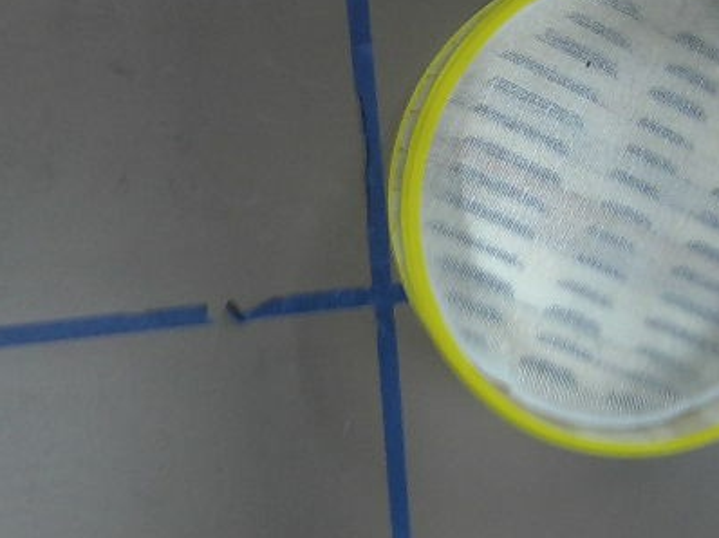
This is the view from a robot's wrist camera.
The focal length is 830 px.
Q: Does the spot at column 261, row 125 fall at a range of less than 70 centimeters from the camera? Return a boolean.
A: True
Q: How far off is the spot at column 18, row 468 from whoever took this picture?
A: The camera is 41.5 centimeters from the spot at column 18, row 468.
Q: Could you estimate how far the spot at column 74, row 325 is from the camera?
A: Approximately 40.4 centimeters.
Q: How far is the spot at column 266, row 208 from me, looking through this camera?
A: Roughly 40.0 centimeters.
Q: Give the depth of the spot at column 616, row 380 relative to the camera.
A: Its depth is about 42.8 centimeters.
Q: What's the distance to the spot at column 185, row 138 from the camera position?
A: The camera is 39.1 centimeters from the spot at column 185, row 138.
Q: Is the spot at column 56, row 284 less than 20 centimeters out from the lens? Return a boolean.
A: False
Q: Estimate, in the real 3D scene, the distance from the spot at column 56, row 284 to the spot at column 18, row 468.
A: Estimated: 9.2 centimeters.
